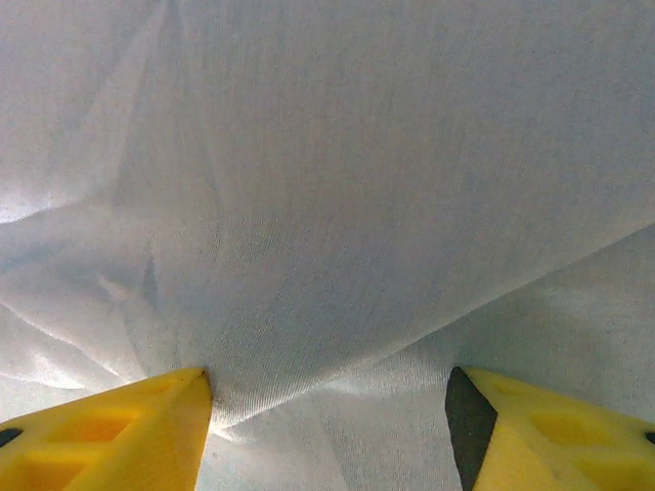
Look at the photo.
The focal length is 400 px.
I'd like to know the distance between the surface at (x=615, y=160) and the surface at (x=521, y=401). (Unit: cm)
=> That's roughly 5.0 centimeters.
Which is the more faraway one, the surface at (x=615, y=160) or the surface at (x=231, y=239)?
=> That's the surface at (x=231, y=239).
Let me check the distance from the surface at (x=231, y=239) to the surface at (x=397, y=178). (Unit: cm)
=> My estimate is 4.3 centimeters.
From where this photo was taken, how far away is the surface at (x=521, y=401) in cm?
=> 7.4 centimeters from the camera.
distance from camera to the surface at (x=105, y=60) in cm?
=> Around 10.5 centimeters.
